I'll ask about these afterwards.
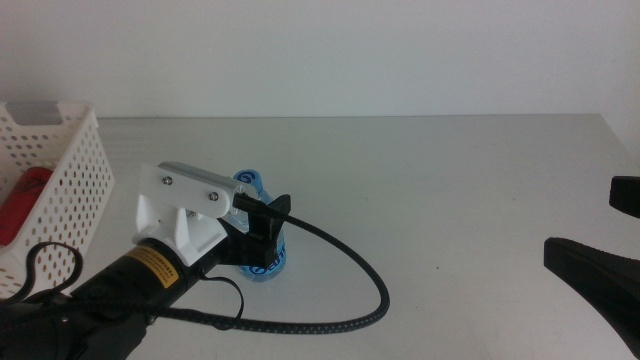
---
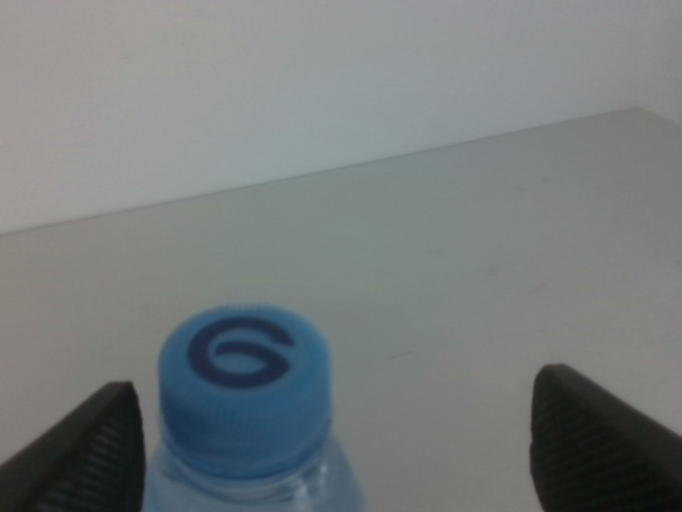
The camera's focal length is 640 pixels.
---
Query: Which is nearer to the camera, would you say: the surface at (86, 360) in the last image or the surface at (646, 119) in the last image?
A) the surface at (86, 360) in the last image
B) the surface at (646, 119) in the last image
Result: A) the surface at (86, 360) in the last image
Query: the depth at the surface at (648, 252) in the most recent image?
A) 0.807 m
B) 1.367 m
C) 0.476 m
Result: C) 0.476 m
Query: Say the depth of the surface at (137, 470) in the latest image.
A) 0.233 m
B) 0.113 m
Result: B) 0.113 m
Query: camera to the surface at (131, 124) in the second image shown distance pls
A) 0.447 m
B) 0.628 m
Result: A) 0.447 m
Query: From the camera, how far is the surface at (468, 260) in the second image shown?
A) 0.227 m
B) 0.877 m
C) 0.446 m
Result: C) 0.446 m
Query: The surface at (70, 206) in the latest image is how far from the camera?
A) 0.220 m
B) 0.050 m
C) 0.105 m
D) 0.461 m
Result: D) 0.461 m
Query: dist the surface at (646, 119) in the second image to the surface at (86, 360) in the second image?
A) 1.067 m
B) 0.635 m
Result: B) 0.635 m
